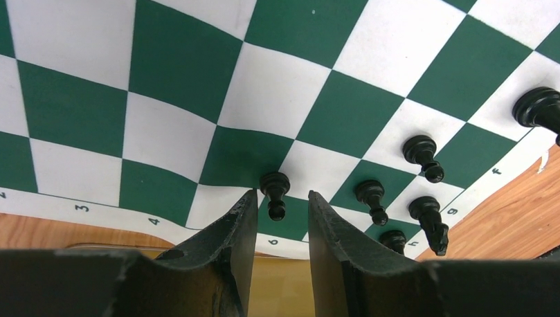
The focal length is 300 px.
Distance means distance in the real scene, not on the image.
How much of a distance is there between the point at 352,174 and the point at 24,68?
0.482 ft

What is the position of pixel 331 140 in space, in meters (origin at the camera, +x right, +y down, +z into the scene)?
(0.024, -0.008, 0.143)

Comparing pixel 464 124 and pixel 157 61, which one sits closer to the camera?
pixel 157 61

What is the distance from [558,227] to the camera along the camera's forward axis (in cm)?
21.0

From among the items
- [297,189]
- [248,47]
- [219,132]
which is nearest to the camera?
[248,47]

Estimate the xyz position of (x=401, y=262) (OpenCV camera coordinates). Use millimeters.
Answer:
(28, 24, 67)

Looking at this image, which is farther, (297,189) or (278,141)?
(297,189)

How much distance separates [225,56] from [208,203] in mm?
80

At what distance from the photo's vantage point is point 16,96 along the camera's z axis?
0.119m

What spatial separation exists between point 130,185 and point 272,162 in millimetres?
74

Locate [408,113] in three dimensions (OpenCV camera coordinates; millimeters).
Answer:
(59, -20, 136)

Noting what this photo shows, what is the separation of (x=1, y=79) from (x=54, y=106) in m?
0.018

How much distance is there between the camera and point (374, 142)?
0.477 feet

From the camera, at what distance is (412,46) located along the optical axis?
115 mm

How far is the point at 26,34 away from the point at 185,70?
5.3cm

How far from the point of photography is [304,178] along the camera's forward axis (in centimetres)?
15.8

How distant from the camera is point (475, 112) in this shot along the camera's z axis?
137mm

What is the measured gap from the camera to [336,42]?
0.369 feet

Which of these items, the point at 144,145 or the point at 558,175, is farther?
the point at 558,175

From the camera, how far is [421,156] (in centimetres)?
14.1

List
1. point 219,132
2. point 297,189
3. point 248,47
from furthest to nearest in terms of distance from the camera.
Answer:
point 297,189, point 219,132, point 248,47

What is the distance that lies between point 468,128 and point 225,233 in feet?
0.414

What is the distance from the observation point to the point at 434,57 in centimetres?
11.8
